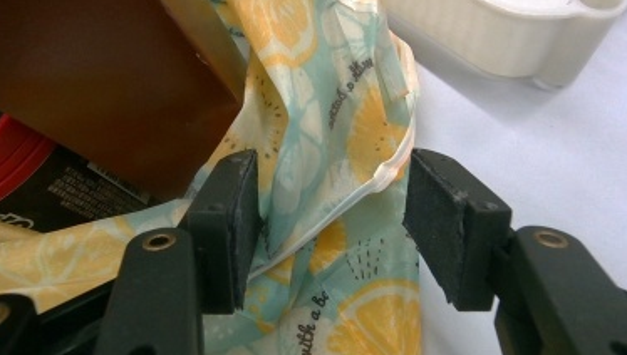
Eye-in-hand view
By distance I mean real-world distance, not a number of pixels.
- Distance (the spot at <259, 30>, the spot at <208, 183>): 4.3 cm
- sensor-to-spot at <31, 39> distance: 7.2 cm
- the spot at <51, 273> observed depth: 8.7 cm
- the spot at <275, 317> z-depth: 11.3 cm
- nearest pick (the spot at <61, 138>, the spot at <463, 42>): the spot at <61, 138>
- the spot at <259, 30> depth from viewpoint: 9.4 cm
